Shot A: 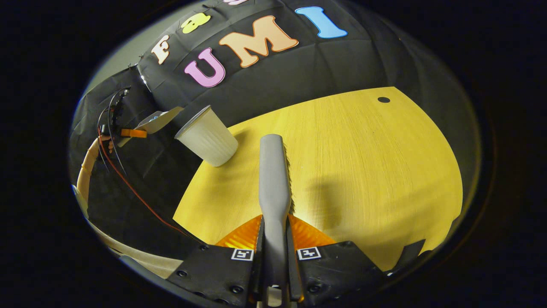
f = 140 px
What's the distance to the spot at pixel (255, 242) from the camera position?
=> 8.6 cm
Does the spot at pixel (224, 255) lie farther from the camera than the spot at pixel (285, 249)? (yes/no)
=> no
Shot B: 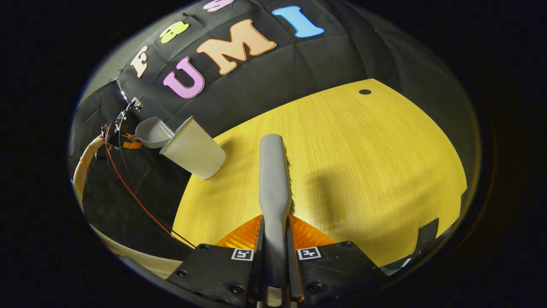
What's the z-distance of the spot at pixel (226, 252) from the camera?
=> 6.5 cm
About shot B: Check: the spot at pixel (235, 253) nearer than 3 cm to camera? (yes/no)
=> no
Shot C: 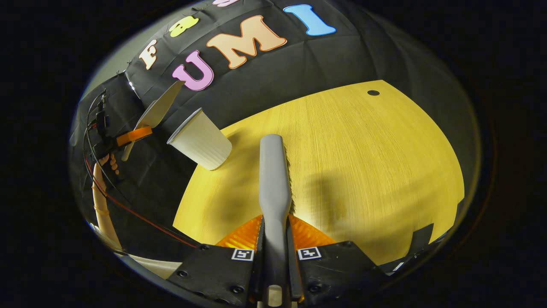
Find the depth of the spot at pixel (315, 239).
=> 8.5 cm
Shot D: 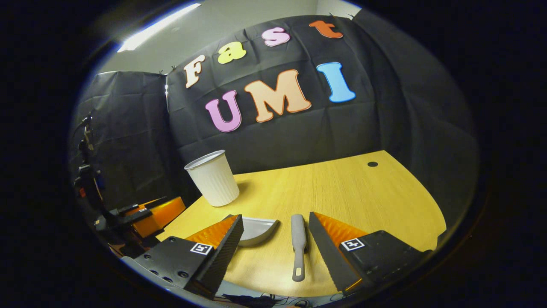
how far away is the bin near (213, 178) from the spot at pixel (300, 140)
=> 46.3 cm
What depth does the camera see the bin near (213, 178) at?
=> 44.4 cm
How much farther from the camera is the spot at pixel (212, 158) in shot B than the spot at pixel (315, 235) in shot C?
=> 39.3 cm
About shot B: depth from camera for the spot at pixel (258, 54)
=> 47.6 cm
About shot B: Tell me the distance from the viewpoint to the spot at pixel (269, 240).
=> 9.4 cm
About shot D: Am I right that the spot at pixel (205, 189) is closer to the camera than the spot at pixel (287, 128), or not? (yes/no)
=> yes
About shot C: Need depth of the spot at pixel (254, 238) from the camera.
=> 8.9 cm
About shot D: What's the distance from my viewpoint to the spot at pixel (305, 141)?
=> 68.3 cm
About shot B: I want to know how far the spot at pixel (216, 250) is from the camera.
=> 6.5 cm
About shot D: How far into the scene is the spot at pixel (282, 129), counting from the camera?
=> 68.9 cm
